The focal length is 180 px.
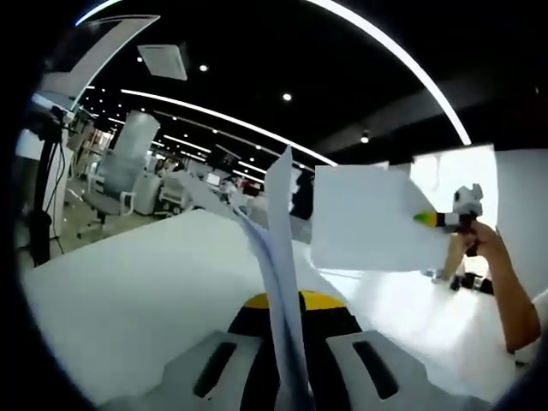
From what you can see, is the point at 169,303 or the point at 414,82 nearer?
the point at 169,303

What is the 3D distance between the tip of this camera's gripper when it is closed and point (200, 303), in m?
0.11

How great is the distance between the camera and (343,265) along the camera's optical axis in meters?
0.33

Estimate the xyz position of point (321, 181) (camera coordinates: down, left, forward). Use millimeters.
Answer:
(-49, -63, 362)

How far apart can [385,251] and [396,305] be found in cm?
16.8

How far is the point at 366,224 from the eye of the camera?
0.32m

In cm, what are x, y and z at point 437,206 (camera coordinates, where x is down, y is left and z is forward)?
(1.4, -226.5, 209.5)

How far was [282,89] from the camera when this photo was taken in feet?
8.70

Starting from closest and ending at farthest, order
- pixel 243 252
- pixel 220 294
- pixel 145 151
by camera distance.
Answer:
pixel 220 294
pixel 243 252
pixel 145 151

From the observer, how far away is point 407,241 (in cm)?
29.7

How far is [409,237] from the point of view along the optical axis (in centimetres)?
29.6

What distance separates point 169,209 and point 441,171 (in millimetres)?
4998

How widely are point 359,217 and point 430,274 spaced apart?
1589 mm

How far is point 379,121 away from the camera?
253.4 cm

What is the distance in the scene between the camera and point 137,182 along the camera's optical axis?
2.34 meters

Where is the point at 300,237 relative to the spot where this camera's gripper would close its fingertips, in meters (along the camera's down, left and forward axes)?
(0.188, -0.074, 1.220)

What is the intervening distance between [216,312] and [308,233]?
118.1cm

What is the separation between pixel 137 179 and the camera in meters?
2.32

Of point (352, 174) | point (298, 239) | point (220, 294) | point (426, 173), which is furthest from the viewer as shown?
point (426, 173)

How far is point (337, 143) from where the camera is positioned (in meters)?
3.88

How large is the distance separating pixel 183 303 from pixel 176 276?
0.193ft

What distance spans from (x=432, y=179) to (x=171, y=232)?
10.923ft

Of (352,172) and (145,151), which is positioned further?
(145,151)

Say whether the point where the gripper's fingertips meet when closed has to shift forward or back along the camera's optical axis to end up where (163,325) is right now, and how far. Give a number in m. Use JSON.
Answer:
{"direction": "back", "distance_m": 0.029}

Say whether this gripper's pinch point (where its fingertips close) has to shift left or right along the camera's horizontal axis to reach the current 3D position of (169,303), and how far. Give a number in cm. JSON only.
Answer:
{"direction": "left", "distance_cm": 11.6}

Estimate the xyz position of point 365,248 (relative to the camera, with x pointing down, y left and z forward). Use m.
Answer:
(0.082, -0.143, 0.320)

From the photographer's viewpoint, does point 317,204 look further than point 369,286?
No
